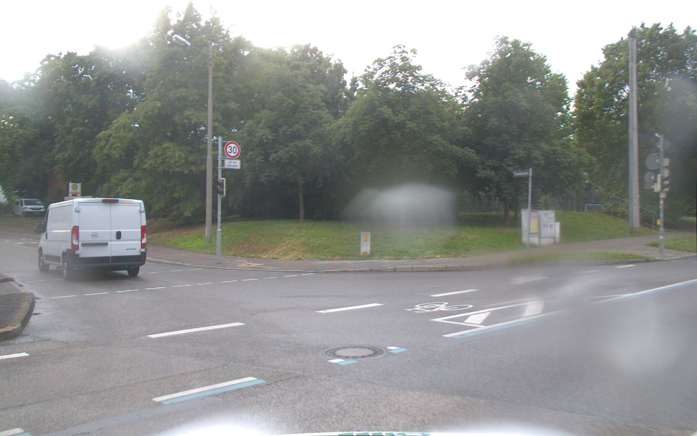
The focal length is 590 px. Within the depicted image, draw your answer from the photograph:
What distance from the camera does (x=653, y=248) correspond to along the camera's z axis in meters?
24.0

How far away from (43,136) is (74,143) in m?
9.64

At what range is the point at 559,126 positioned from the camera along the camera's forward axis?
3147 centimetres

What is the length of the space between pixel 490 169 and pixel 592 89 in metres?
18.1

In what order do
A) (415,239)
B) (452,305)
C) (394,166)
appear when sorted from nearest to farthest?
(452,305), (415,239), (394,166)

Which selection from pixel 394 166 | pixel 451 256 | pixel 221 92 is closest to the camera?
pixel 451 256

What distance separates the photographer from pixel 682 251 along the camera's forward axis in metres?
23.4

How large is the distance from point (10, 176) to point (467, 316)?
53.4 meters

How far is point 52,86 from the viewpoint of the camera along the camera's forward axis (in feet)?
138

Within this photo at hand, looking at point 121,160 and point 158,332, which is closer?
point 158,332

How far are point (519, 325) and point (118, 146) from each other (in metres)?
30.3

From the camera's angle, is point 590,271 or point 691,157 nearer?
point 590,271

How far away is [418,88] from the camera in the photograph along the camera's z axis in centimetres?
2783

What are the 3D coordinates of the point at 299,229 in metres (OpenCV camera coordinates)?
(-2.55, 0.67, 27.34)

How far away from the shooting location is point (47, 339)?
8.17m

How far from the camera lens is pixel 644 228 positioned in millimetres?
33724

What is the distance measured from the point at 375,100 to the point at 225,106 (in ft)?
41.2

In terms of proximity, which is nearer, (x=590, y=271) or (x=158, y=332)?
(x=158, y=332)

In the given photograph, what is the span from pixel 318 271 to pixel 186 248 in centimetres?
1323

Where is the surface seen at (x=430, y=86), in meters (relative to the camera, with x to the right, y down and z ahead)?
(3.44, -5.53, 26.56)

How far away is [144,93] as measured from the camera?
42596 mm

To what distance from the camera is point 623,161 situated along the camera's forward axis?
39195mm

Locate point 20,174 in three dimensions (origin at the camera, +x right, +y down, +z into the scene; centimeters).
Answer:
(-2987, -342, 5249)
